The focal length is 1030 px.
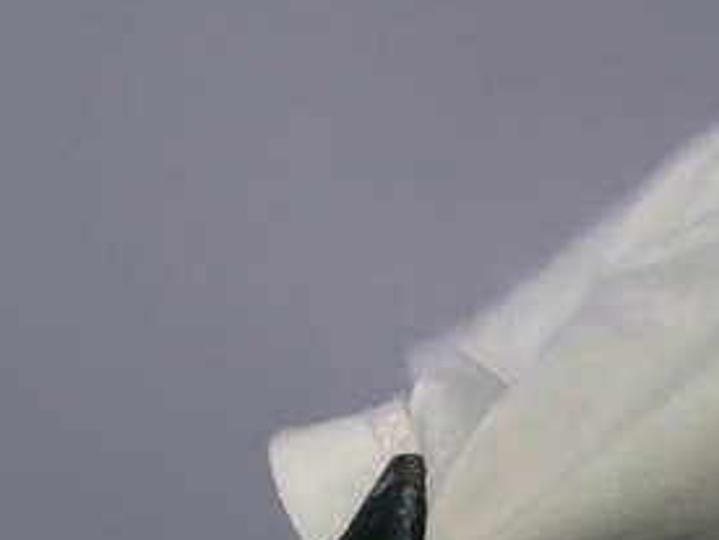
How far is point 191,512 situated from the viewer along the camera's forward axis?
22.59 inches

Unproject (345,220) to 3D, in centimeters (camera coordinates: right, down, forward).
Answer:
(-0.5, -2.1, 46.6)

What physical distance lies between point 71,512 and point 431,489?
1.549ft

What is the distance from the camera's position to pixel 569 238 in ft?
1.61

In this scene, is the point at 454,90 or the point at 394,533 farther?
the point at 454,90

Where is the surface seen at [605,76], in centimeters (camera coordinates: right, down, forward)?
(10.6, -8.2, 43.8)

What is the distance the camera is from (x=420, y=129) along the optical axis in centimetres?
44.3

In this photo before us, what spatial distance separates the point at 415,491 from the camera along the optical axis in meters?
0.13

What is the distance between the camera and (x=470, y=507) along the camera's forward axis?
12.1 centimetres

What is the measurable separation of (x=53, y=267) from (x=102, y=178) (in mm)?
51

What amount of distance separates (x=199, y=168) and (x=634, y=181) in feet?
0.64

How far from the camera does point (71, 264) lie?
0.46 metres

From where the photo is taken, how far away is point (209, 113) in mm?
426

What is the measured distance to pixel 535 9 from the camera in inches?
16.35

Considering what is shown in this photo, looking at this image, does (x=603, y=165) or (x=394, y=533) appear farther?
(x=603, y=165)

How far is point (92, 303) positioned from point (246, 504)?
163 millimetres

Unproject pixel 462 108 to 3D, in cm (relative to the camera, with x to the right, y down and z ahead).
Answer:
(4.5, -6.7, 43.9)

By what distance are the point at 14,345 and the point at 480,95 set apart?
238mm

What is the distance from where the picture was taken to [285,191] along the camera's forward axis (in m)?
0.45

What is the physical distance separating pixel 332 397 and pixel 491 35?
0.682 feet
